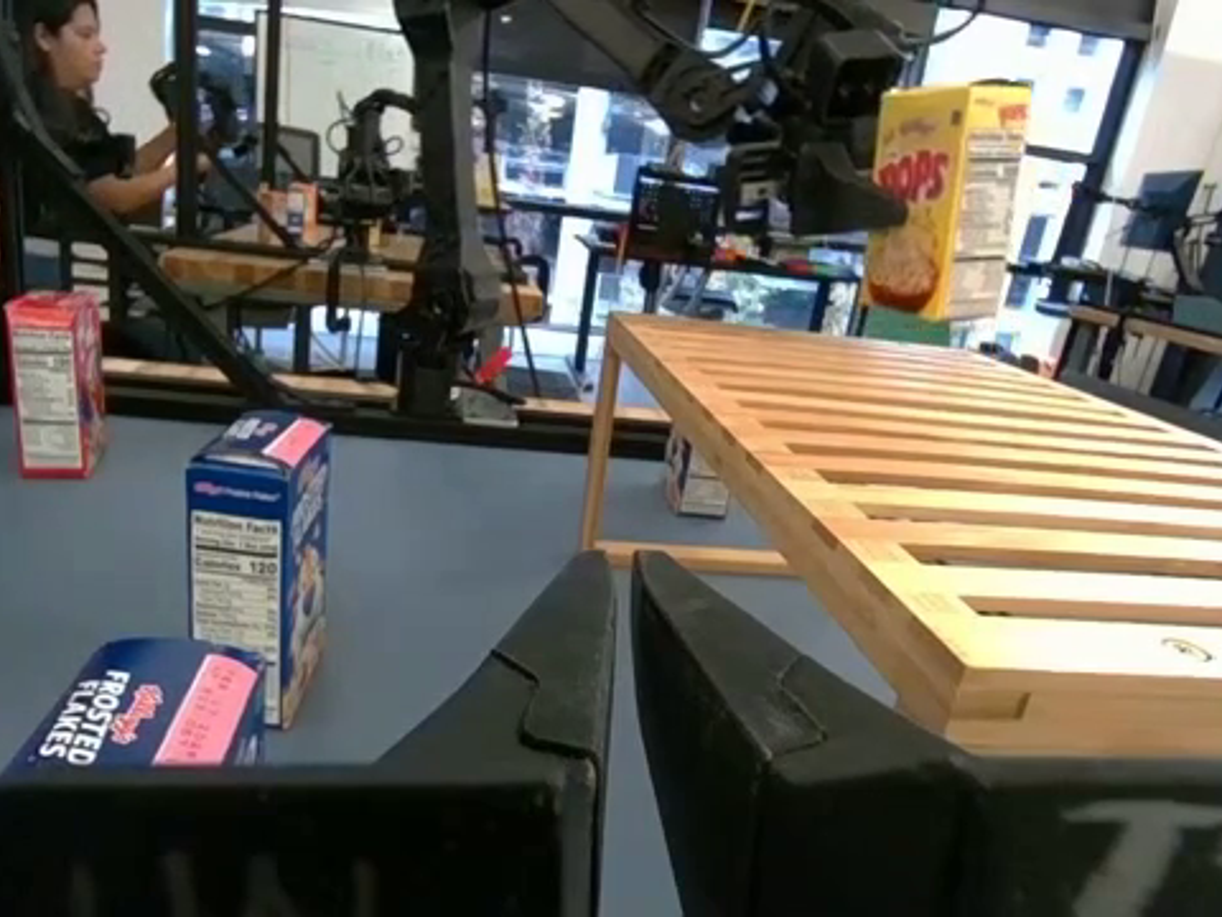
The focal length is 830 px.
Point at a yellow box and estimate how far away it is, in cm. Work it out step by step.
Pixel: (950, 149)
Endpoints: (933, 320), (957, 87)
Span in pixels = √((957 − 933)² + (320 − 87)²) = 234 px
Physical span ≈ 12.3 cm
Distance from the camera = focal length × physical span / span in pixels = 830 × 12.3 / 234 = 43.6 cm
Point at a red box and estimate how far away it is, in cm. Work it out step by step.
Pixel: (57, 373)
Endpoints: (51, 295), (65, 478)
Span in pixels = √((65 − 51)² + (478 − 295)²) = 184 px
Physical span ≈ 12.5 cm
Distance from the camera = focal length × physical span / span in pixels = 830 × 12.5 / 184 = 56.4 cm
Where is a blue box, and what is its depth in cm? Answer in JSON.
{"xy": [159, 709], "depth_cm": 17.8}
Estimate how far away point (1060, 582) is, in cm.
19.4
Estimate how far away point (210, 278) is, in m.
1.701
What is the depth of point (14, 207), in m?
0.657
